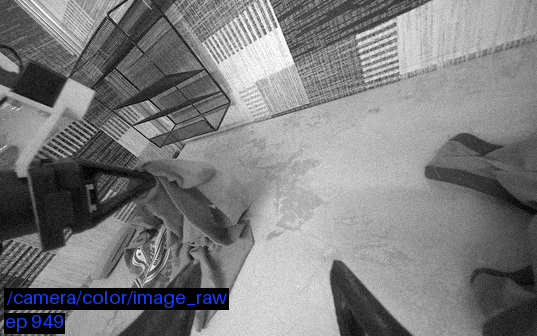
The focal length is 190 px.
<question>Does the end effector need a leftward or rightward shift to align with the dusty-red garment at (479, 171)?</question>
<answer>right</answer>
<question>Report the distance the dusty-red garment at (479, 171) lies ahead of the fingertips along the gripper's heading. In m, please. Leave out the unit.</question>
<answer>0.119</answer>
